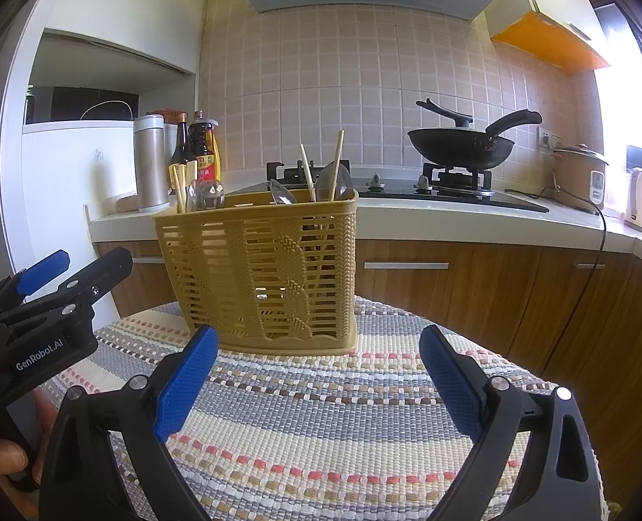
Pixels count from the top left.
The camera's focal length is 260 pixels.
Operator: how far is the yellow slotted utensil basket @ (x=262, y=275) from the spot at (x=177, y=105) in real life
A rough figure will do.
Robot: They're about 107 cm apart.
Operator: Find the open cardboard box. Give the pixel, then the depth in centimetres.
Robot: I can't find the open cardboard box in this picture.
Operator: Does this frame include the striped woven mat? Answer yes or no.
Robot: yes
